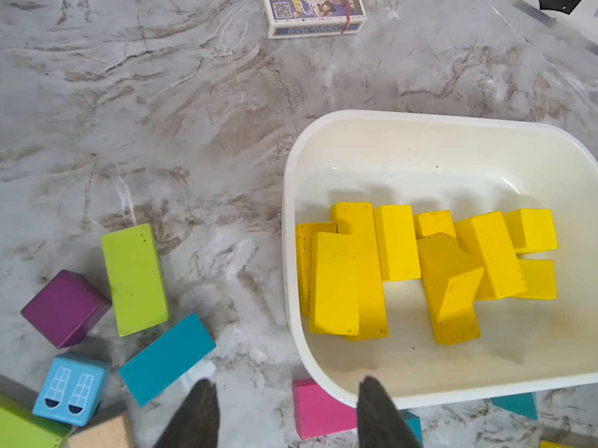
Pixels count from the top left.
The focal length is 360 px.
Input: Can you tell me which way the gripper should slide sideways to line up with the small teal cube at (x=75, y=383)?
Output: Left.
Input: Can you tell me which way the gripper should slide sideways to line up with the white tray at (x=466, y=166)?
Output: Right.
Input: Which way across the photo must the short yellow block at (x=530, y=224) be dragged so that it reaches the small teal cube at (x=75, y=383)? Answer right or left.
Output: Left.
